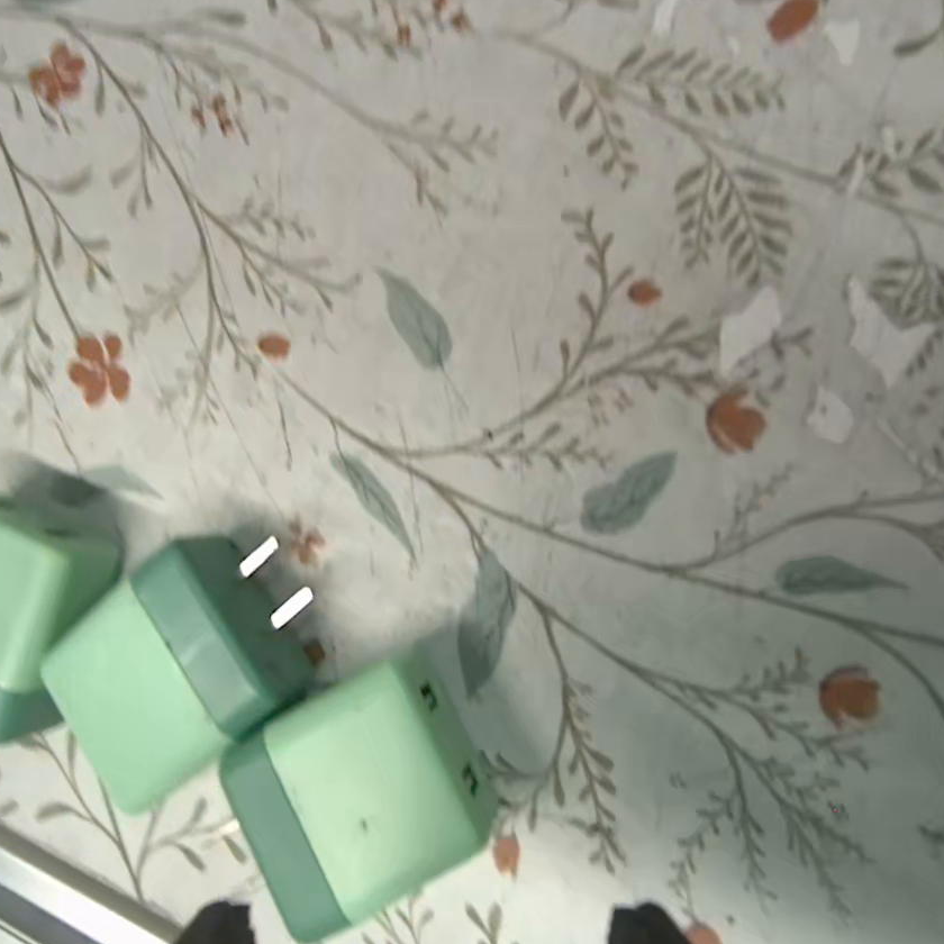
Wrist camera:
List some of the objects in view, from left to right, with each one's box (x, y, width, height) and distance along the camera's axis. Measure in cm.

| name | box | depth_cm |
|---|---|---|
| green cube | [43, 536, 269, 277] | 15.8 |
| green cube | [220, 656, 278, 288] | 14.9 |

